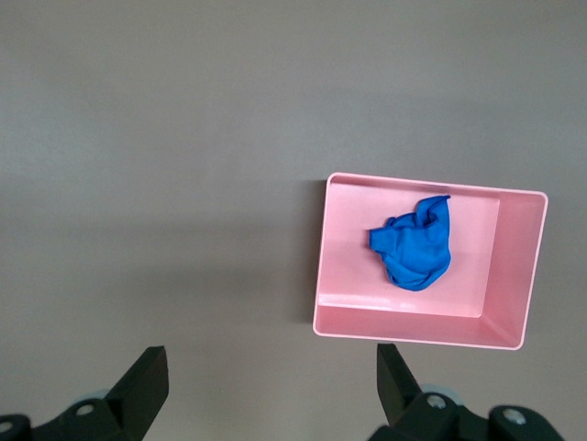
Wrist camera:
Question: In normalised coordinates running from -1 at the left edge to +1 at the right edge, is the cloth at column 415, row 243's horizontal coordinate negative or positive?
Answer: positive

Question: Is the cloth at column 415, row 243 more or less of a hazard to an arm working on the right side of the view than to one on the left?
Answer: more

